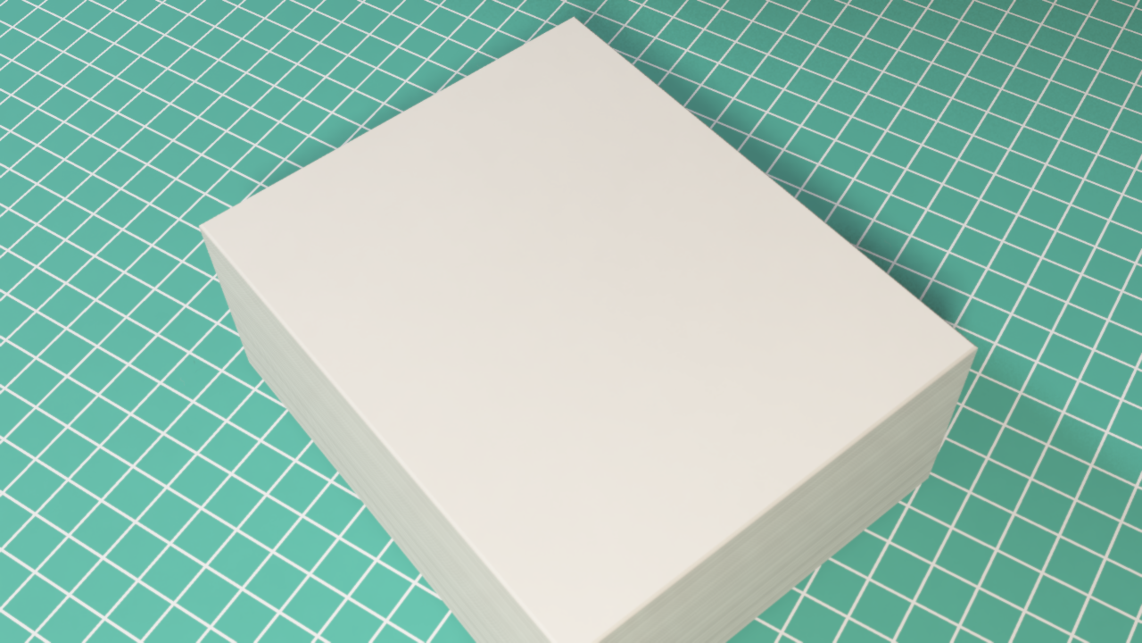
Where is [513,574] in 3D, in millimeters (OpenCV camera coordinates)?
(-13, 57, 308)

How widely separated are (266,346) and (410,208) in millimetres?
59

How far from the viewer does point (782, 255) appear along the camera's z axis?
36.1 centimetres

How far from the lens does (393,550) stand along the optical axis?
15.23 inches

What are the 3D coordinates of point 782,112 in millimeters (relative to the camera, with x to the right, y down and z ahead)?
(76, -75, 487)

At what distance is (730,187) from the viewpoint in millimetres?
376

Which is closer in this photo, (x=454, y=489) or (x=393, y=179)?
(x=454, y=489)

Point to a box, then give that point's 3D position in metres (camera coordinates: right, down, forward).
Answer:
(586, 353), at (0.004, 0.008, 0.344)

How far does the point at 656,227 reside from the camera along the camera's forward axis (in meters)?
0.368

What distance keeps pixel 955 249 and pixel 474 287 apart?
178 mm

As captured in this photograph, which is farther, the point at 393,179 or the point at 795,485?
the point at 393,179

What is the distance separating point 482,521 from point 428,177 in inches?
4.32

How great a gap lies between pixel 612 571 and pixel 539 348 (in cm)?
6.4

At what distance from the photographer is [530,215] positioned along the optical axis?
1.219 ft

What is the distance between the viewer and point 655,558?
310 mm

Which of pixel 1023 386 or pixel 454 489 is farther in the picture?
pixel 1023 386

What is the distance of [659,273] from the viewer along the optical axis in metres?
0.359

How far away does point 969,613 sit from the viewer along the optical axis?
372 mm
